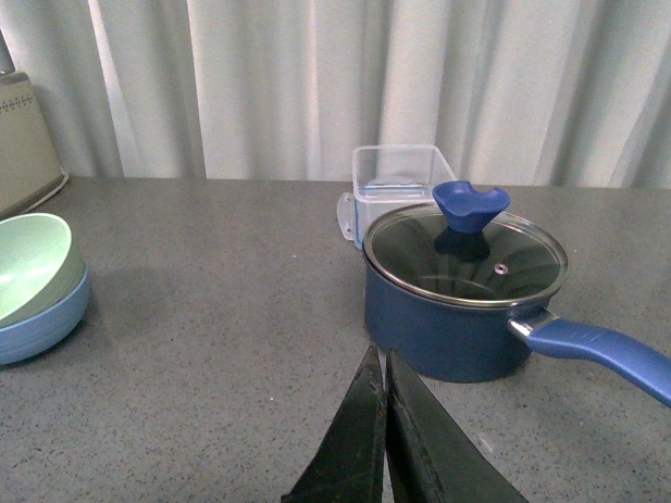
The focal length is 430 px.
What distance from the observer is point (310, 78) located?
66.3 cm

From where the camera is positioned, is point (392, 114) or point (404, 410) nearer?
point (404, 410)

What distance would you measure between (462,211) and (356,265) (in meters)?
0.197

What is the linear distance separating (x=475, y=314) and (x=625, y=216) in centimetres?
47.3

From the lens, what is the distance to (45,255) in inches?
16.08

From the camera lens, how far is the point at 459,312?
296 mm

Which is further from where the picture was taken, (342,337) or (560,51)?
(560,51)

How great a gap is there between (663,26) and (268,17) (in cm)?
54.7

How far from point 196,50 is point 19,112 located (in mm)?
265

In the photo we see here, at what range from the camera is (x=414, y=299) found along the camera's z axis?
0.304 m

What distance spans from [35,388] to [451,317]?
32.9cm

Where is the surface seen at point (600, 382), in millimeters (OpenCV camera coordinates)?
(215, 107, 346)

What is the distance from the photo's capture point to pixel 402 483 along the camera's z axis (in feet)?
0.249

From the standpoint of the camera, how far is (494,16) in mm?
618

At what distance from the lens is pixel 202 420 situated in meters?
0.314

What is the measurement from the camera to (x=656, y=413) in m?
0.321

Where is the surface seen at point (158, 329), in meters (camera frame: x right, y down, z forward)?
(-0.165, 0.073, 0.401)

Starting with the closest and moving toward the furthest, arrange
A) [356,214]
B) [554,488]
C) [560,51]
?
[554,488]
[356,214]
[560,51]

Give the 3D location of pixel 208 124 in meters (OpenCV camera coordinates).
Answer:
(-0.206, -0.206, 0.705)

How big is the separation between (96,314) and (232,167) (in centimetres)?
38.7

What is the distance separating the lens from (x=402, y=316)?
1.065 feet

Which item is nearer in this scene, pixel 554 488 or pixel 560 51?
pixel 554 488

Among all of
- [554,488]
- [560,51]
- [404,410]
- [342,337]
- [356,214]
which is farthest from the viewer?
[560,51]
